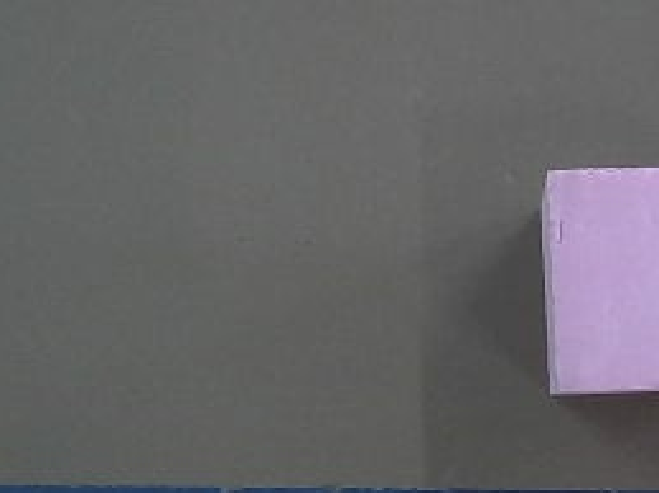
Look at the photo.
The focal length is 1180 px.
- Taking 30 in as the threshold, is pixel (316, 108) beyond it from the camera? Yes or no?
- no
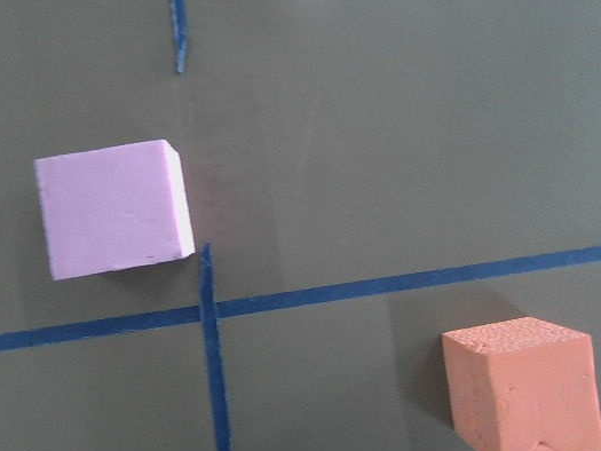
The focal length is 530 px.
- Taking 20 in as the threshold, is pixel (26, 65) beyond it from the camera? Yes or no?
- no
